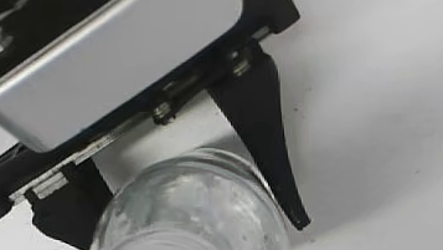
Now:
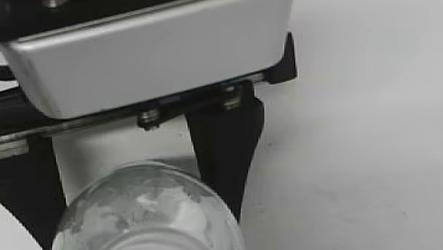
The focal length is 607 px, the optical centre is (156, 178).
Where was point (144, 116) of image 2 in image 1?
[157, 112]
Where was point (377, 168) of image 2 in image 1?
[435, 71]
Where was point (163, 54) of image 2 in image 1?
[117, 56]
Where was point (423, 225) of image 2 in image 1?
out of view
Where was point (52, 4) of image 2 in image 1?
out of view
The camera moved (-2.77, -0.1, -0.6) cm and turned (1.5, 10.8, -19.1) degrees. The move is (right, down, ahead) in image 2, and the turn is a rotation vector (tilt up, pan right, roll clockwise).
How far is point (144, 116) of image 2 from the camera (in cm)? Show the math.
In image 1: (157, 112)
Lens distortion: small
Corrected for the turn = (157, 112) rotated by (-1.5, -10.8, 19.1) degrees = (63, 112)
Parallax in x = 63 - 144 = -81 px
Pixels from centre = 63 - 156 = -93 px
Depth = (focal length * move right - pixels from centre * move ahead) / parallax = (607 * (-2.77) - (-93) * (-0.6)) / (-81) = (-1681.39 - 55.8) / (-81) = -1737.19 / (-81) = 21.4 cm
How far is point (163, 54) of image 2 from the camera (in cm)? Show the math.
In image 1: (117, 56)
Lens distortion: small
Corrected for the turn = (117, 56) rotated by (-1.5, -10.8, 19.1) degrees = (43, 44)
Parallax in x = 43 - 163 = -120 px
Pixels from centre = 43 - 156 = -113 px
Depth = (focal length * move right - pixels from centre * move ahead) / parallax = (607 * (-2.77) - (-113) * (-0.6)) / (-120) = (-1681.39 - 67.8) / (-120) = -1749.19 / (-120) = 14.6 cm
